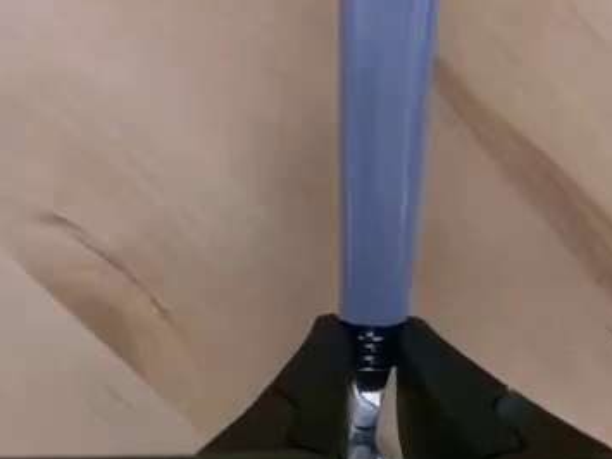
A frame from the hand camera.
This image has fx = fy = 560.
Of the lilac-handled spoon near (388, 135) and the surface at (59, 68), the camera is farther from the surface at (59, 68).
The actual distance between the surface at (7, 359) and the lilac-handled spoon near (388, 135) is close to ten centimetres.
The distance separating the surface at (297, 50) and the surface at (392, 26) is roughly four centimetres.
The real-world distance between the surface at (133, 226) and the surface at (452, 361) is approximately eight centimetres.
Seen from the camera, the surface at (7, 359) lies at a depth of fourteen centimetres.
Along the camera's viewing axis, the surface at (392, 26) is ten centimetres out.
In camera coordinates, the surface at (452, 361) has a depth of eight centimetres.
